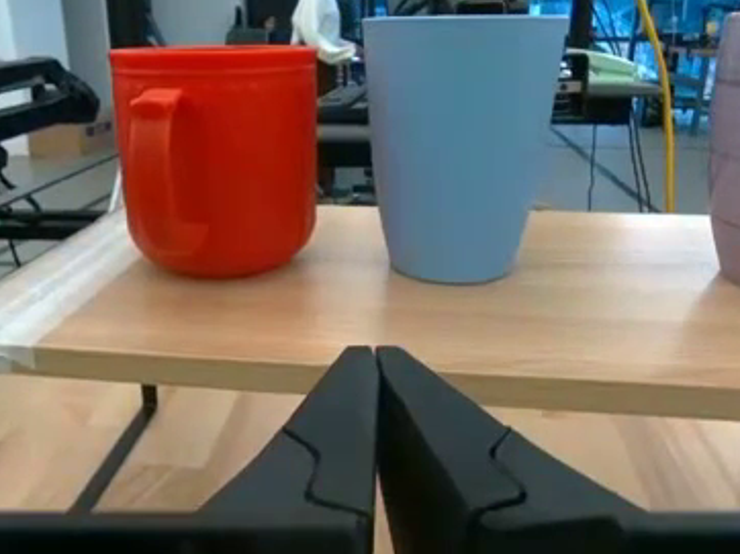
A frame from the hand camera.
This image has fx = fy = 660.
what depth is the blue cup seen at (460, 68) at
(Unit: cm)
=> In camera coordinates, the blue cup seen at (460, 68) has a depth of 22.9 centimeters.
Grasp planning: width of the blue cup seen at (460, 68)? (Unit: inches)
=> The physical width of the blue cup seen at (460, 68) comes out to 2.5 inches.
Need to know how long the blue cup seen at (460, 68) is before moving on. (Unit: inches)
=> End to end, the blue cup seen at (460, 68) spans about 4.0 inches.
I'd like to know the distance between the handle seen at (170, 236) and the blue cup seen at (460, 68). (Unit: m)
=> The direct distance between the handle seen at (170, 236) and the blue cup seen at (460, 68) works out to 0.126 meters.
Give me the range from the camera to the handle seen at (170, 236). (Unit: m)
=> The handle seen at (170, 236) is at a depth of 0.261 meters.
